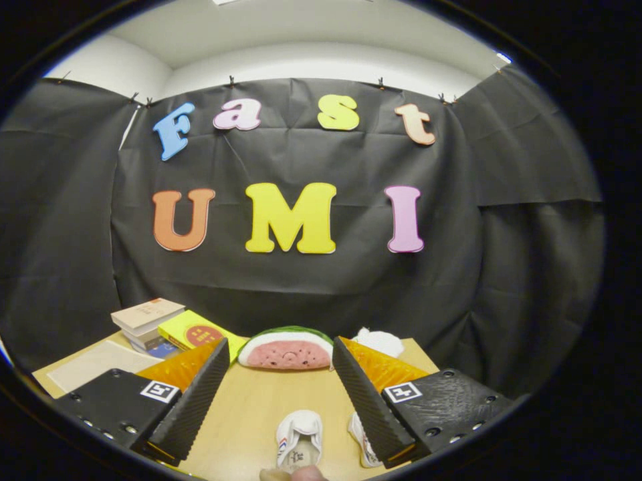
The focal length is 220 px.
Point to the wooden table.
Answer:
(256, 407)

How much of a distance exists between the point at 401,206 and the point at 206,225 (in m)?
0.821

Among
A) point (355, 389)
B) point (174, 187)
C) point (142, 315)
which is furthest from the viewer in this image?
point (174, 187)

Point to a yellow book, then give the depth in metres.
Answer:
(196, 334), 0.525 metres

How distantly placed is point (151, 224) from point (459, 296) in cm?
158.0

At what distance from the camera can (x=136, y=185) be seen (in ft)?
2.413

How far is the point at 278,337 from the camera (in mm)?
535

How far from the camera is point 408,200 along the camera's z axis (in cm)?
85.7

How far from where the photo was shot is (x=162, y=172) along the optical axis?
2.564 ft

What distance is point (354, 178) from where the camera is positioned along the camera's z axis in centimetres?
84.2

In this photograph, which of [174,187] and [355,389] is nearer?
[355,389]

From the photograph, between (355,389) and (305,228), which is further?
(305,228)

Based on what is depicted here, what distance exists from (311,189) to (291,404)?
2.730 ft

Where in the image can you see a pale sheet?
[99,364]

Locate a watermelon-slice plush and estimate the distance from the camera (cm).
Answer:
[287,349], 52.1 cm

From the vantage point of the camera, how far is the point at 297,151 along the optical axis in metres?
0.820

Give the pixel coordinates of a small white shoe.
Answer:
(299, 437)

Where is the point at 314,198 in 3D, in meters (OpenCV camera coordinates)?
(-0.022, -0.191, 0.834)

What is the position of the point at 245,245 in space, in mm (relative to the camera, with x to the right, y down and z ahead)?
(-298, 23, 822)

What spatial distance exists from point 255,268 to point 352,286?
396mm

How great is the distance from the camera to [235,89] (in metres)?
0.780

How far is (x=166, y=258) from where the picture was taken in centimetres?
78.2
